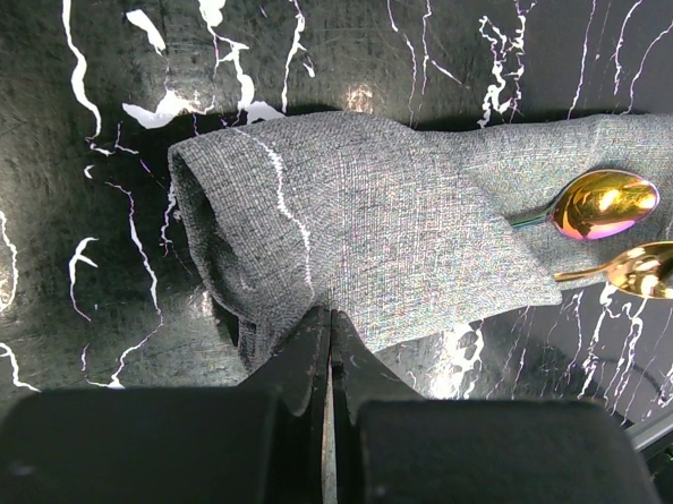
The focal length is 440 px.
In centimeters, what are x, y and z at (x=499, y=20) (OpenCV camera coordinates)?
(6.2, -8.8, 16.9)

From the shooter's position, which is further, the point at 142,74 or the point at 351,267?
the point at 351,267

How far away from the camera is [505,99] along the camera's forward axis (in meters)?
0.185

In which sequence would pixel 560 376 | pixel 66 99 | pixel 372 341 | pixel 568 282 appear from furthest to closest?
pixel 560 376
pixel 568 282
pixel 372 341
pixel 66 99

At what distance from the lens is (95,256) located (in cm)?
13.2

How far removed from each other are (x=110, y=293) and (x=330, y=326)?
0.232ft

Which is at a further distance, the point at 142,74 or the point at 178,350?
the point at 178,350

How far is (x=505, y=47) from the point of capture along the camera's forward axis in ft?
0.573

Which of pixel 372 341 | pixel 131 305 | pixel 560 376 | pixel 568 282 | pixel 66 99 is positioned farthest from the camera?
pixel 560 376

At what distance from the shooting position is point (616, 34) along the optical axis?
0.202m

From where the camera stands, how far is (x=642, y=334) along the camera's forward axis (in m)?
0.345

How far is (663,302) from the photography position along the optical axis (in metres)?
0.341

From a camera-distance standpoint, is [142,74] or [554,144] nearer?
[142,74]

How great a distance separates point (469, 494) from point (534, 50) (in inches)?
7.74

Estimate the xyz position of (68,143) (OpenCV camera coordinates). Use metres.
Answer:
(-0.071, -0.029, 0.118)

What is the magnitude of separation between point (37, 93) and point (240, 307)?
78mm

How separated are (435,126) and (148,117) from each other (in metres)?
0.104

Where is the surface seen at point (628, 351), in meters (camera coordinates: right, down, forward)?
(0.232, 0.079, 0.344)

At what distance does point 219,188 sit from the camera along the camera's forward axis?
0.115 meters

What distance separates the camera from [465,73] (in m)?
0.170

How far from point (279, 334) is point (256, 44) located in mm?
87

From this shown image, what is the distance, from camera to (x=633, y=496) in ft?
0.097

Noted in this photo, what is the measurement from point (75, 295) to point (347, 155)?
0.303 ft
